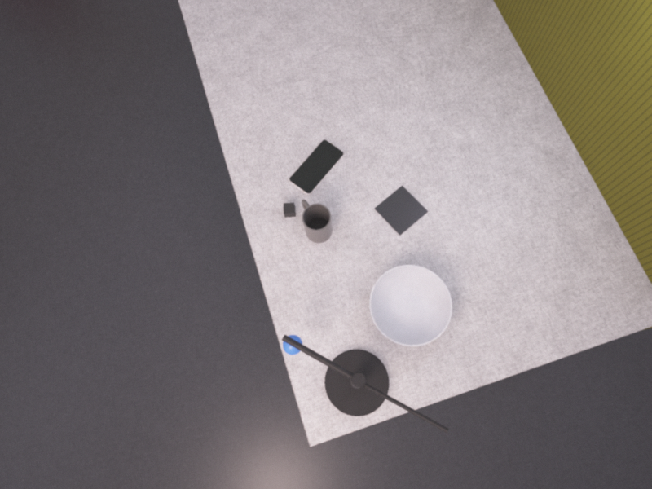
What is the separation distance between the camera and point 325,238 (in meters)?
1.175

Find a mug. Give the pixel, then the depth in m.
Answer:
[316,221], 1.210 m

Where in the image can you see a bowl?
(411, 306)

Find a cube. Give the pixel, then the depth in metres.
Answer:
(289,209), 1.197 metres

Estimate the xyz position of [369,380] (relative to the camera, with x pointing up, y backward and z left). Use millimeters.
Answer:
(-310, -1079, -100)

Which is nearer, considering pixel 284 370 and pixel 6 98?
pixel 284 370

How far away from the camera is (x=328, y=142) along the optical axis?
1.271 m

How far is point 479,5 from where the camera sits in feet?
4.569

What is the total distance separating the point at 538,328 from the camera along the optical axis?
3.640ft

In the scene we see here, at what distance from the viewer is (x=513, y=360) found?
1091 mm

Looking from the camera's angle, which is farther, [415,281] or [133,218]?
[133,218]

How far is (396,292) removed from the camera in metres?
1.145

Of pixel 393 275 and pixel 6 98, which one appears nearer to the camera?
pixel 393 275

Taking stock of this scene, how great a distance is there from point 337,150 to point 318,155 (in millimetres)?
54

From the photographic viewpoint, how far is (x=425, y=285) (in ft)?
3.712

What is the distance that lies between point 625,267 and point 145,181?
5.712ft

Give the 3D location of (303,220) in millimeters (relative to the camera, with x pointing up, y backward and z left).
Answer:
(57, -1114, 53)

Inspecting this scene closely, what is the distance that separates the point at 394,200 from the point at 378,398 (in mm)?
490

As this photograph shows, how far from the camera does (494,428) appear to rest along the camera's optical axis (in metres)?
1.645

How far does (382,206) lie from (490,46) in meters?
0.587

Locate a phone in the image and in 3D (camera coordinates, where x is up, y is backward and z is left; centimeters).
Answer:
(316, 167), at (20.4, -125.1, 2.5)
